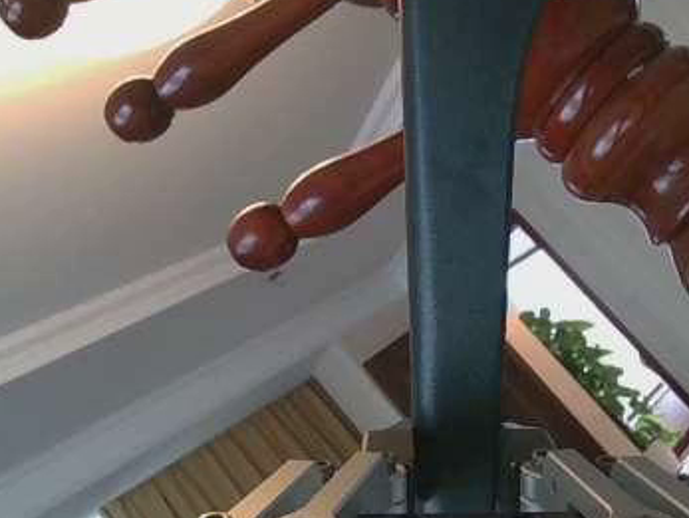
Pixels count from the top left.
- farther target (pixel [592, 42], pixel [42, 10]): pixel [42, 10]
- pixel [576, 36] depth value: 26.7 cm
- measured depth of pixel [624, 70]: 26.6 cm
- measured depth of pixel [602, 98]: 26.9 cm
